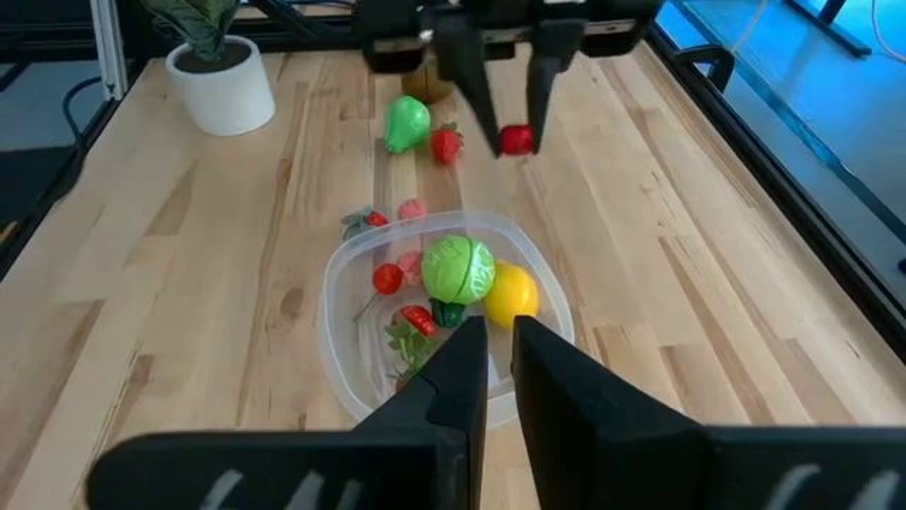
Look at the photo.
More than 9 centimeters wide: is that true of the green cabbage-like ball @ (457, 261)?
Nope
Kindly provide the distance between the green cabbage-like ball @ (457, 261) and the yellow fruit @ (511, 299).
5.2 centimeters
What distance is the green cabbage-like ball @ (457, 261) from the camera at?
33.0 centimeters
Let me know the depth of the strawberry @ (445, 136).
50.6 centimeters
